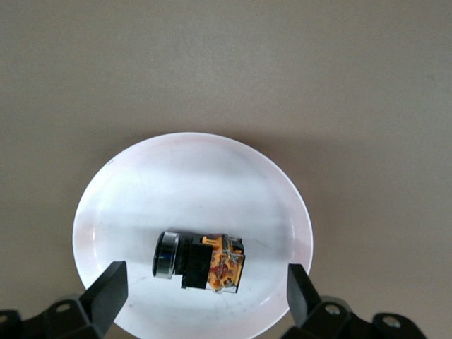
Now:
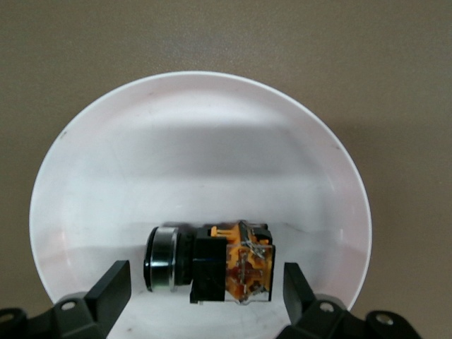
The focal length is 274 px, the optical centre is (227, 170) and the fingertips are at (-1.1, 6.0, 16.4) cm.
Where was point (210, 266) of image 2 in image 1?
[199, 264]
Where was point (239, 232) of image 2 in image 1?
[221, 243]
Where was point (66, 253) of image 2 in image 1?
[94, 242]
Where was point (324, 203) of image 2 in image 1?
[284, 228]
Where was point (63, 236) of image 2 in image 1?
[92, 231]
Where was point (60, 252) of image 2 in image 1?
[89, 241]
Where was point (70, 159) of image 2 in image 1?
[109, 178]
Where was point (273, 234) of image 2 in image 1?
[245, 247]
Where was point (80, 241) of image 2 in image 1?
[104, 235]
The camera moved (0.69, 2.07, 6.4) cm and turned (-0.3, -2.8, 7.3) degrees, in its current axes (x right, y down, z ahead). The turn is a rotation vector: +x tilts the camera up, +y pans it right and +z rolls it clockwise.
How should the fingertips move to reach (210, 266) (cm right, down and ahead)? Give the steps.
Same point in image 1: (199, 264)
Lens distortion: small
Without the rotation = (199, 264) rotated by (0.3, 2.8, -7.3) degrees = (224, 264)
Parallax in x = 224 - 210 = 14 px
Pixels from centre = 224 - 227 = -3 px
Depth = (focal length * move right - pixels from centre * move ahead) / parallax = (274 * 0.69 - (-3) * 6.4) / 14 = (189.06 - (-19.2)) / 14 = 208.26 / 14 = 14.9 cm
Right of the camera = (x - centre x) * depth / focal length = (210 - 227) * 14.9 / 274 = -0.9 cm
Down from the camera = (y - centre y) * depth / focal length = (266 - 170) * 14.9 / 274 = 5.2 cm
From the fingertips = (right, down, depth) - fingertips = (-0.9, 5.2, 14.9) - (-1.1, 6.0, 16.4) = (0.2, -0.8, -1.5) cm
Would closing now pinch that exact spot? yes
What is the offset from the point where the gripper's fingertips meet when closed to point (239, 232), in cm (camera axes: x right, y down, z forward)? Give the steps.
Same point in image 1: (221, 243)
Lens distortion: small
Without the rotation = (221, 243) rotated by (0.3, 2.8, -7.3) degrees = (244, 241)
Parallax in y = 241 - 232 = 9 px, too small to triangulate
Depth: about 15.3 cm
Right of the camera = (x - centre x) * depth / focal length = (239 - 227) * 15.3 / 274 = 0.7 cm
Down from the camera = (y - centre y) * depth / focal length = (232 - 170) * 15.3 / 274 = 3.5 cm
From the fingertips = (right, down, depth) - fingertips = (0.7, 3.5, 15.3) - (-1.1, 6.0, 16.4) = (1.8, -2.5, -1.1) cm
Would closing now pinch that exact spot? no
